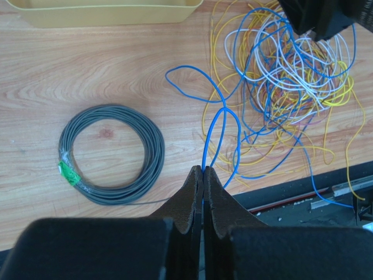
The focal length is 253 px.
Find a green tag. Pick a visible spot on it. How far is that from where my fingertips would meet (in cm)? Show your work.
Where the fingertips would meet: pixel (203, 174), depth ≈ 14.9 cm
Green tag: pixel (70, 173), depth ≈ 28.5 cm
Forward = object depth - fingertip depth = 28.5 - 14.9 = 13.6 cm
Right of the fingertips ≈ -15.2 cm
Down from the fingertips ≈ 1.7 cm
Straight-line distance = √(forward² + right² + down²) = √(13.6² + (-15.2)² + 1.7²) = 20.5 cm
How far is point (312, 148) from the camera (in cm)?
42.4
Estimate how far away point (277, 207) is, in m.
0.41
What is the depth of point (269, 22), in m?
0.34
